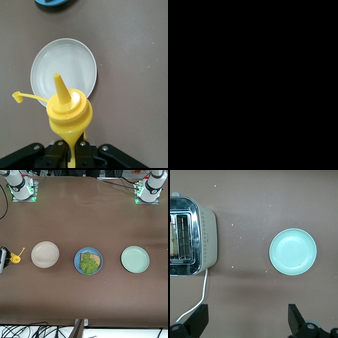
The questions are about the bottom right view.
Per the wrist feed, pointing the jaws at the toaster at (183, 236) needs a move up.
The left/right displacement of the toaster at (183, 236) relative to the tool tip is 236 mm left.
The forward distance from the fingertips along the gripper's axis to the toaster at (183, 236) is 293 mm.
